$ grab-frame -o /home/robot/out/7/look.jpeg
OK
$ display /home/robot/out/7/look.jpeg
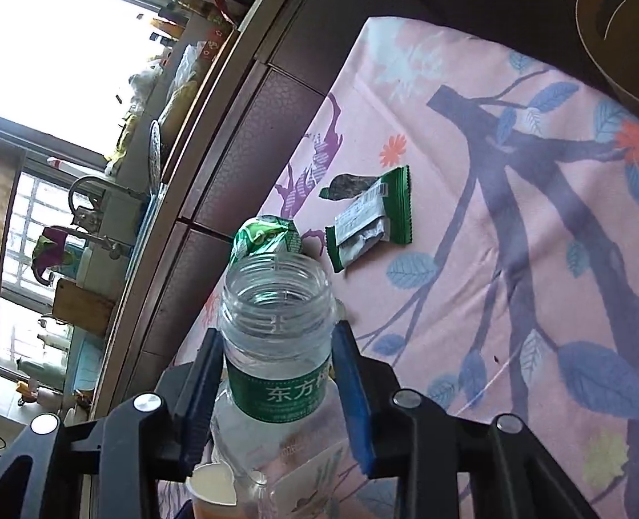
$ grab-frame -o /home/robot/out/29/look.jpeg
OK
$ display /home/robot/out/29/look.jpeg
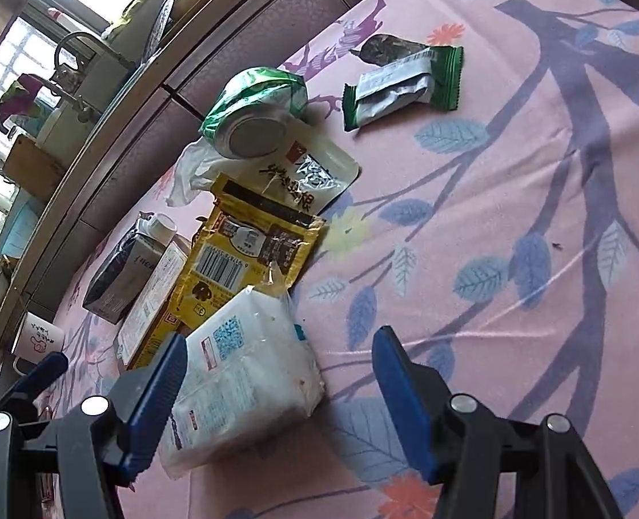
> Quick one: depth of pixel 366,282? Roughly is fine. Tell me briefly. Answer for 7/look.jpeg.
Depth: 11 in.
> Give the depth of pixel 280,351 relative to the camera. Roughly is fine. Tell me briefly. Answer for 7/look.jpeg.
The camera is 5 in from pixel 280,351.
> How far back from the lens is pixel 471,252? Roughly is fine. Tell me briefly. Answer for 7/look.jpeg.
8 in, roughly.
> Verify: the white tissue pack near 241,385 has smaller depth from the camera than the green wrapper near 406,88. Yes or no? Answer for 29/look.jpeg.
yes
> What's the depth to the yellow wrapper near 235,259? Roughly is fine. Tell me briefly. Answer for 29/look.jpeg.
I'd estimate 9 in.
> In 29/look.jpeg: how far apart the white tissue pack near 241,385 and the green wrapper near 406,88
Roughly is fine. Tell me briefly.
Approximately 7 in.
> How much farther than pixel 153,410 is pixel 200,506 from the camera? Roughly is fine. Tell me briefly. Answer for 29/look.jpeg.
About 3 in further away.
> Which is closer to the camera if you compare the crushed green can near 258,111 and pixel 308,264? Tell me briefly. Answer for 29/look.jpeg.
The closer one is pixel 308,264.
